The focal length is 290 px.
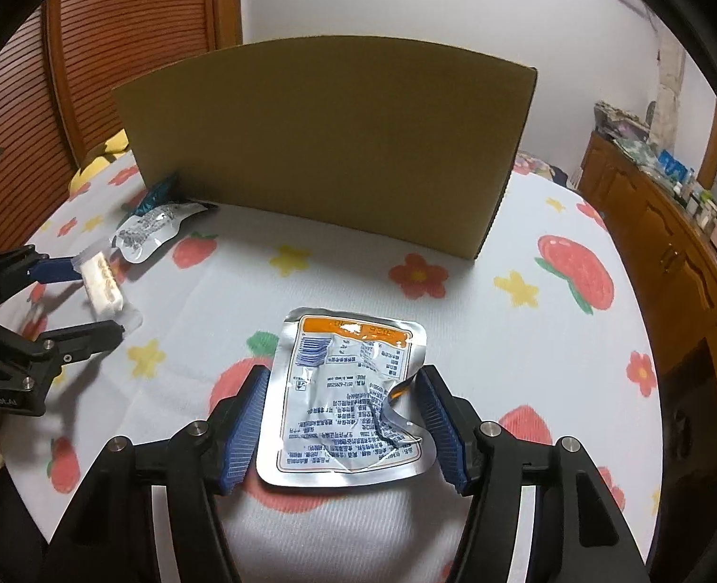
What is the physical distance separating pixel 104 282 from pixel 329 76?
0.171 metres

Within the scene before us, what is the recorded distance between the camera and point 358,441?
0.310 ft

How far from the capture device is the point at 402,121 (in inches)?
4.82

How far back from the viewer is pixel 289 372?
0.116 meters

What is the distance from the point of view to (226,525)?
7.8 centimetres

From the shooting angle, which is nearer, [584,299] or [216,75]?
[216,75]

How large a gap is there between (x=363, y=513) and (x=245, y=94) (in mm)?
212

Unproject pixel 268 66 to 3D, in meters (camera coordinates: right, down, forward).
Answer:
(-0.045, -0.117, 0.113)

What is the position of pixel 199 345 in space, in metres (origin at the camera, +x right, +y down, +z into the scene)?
(-0.080, 0.027, 0.131)

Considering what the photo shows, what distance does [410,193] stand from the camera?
0.508 feet

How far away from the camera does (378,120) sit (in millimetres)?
125

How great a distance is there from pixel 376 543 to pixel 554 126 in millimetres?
2239

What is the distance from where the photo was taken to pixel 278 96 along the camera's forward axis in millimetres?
127

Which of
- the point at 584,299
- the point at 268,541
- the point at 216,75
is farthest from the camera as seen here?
the point at 584,299

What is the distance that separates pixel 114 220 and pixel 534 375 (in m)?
0.355

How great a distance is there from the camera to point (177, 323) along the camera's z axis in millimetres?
138

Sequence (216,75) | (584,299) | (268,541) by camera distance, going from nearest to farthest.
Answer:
(268,541) → (216,75) → (584,299)

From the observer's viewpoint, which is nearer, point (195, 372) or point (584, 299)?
point (195, 372)

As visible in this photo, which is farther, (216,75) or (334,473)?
(216,75)

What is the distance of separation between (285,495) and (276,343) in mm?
71

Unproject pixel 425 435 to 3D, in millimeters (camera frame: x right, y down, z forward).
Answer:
(25, 52, 95)

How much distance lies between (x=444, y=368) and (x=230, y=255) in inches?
5.61

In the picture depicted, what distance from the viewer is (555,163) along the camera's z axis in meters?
1.596
